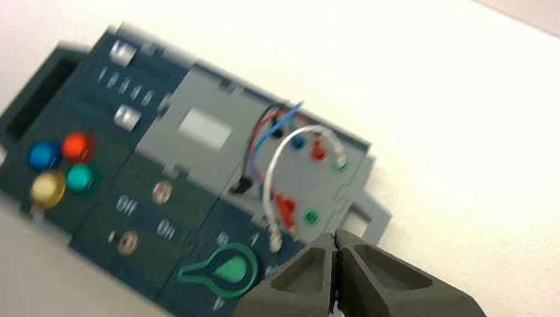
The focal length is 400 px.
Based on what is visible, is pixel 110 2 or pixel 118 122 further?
pixel 110 2

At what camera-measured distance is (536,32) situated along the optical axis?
47.8 centimetres

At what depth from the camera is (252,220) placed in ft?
1.181

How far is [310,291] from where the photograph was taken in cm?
8.6

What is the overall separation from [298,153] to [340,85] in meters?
0.154

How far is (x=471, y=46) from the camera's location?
19.01 inches

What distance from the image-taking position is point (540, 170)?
42.2cm

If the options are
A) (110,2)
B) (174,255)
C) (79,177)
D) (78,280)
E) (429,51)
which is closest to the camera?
(174,255)

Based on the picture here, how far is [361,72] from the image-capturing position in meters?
0.491

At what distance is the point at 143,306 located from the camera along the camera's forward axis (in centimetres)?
43.5

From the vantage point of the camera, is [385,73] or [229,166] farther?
[385,73]

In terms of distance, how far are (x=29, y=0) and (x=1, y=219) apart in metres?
0.317

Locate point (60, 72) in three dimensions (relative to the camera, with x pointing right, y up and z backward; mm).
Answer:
(-237, 93, -452)

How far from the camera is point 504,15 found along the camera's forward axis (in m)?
0.492

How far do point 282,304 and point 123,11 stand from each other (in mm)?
583

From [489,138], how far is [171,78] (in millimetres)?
360

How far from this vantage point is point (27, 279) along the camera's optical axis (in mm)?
463

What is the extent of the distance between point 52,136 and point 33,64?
8.09 inches

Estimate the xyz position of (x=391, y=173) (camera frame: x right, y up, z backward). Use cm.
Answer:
(12.8, -1.7, -44.5)

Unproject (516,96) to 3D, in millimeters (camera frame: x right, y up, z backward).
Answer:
(284, 75, -454)

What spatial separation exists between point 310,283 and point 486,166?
16.14 inches

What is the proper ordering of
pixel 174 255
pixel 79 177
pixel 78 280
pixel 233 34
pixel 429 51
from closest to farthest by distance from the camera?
1. pixel 174 255
2. pixel 79 177
3. pixel 78 280
4. pixel 429 51
5. pixel 233 34

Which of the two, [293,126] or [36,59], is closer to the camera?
[293,126]
